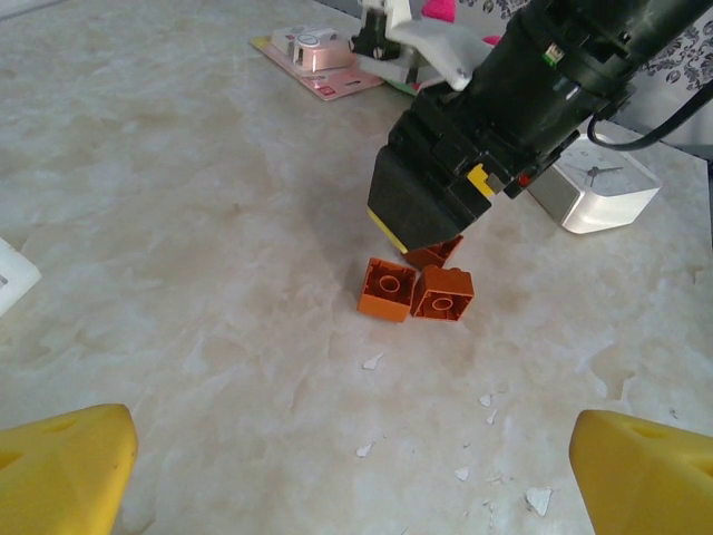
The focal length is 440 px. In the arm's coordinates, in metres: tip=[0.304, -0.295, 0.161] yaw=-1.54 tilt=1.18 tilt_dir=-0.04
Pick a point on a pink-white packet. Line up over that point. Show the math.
Pink-white packet: pixel (318, 52)
Spot straight below the gripper: below the picture
Gap right in the picture ≈ -0.019 m
Gap up in the picture ≈ 0.430 m
Picture right, in the arm's axes = (cos(yaw), sin(yaw)) = (cos(-1.54), sin(-1.54)) = (0.031, -1.000)
Picture up, in the arm's axes = (-sin(yaw), cos(yaw)) = (1.000, 0.031)
Move = gap right × picture right + gap up × picture up = -0.019 × (0.031, -1.000) + 0.430 × (1.000, 0.031) = (0.429, 0.032) m
New position = tip + move = (0.304, -0.295) + (0.429, 0.032) = (0.733, -0.263) m
Distance to move = √(0.429² + 0.032²) = 0.430 m
Lined up before the move (within 0.02 m)? 0.430 ≥ 0.02, so no
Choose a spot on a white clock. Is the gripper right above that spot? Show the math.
White clock: pixel (593, 184)
Spot straight below the gripper: below the picture
Gap right in the picture ≈ 0.219 m
Gap up in the picture ≈ 0.257 m
Picture right, in the arm's axes = (cos(yaw), sin(yaw)) = (cos(-1.54), sin(-1.54)) = (0.031, -1.000)
Picture up, in the arm's axes = (-sin(yaw), cos(yaw)) = (1.000, 0.031)
Move = gap right × picture right + gap up × picture up = 0.219 × (0.031, -1.000) + 0.257 × (1.000, 0.031) = (0.264, -0.211) m
New position = tip + move = (0.304, -0.295) + (0.264, -0.211) = (0.568, -0.506) m
Distance to move = √(0.264² + (-0.211)²) = 0.338 m
Lined up (within 0.02 m)? 0.338 ≥ 0.02, so no
